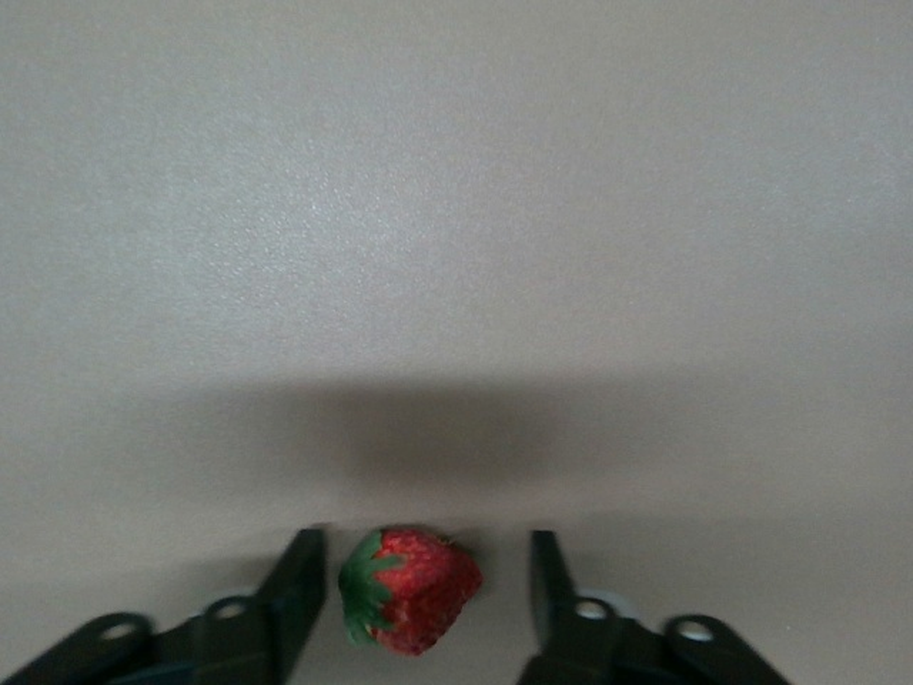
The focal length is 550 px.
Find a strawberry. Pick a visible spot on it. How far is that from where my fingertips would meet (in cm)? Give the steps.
Where the fingertips would meet: at (426, 557), depth: about 16.4 cm
Strawberry: at (407, 584), depth: about 13.9 cm
Ahead = object depth - fingertip depth = 13.9 - 16.4 = -2.5 cm
Right of the fingertips: about -0.3 cm
Down from the fingertips: about -0.3 cm
Total distance = sqrt(ahead^2 + right^2 + down^2) = sqrt((-2.5)^2 + (-0.3)^2 + (-0.3)^2) = 2.5 cm
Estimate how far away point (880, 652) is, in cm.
17.8
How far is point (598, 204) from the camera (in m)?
0.16
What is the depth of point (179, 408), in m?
0.15
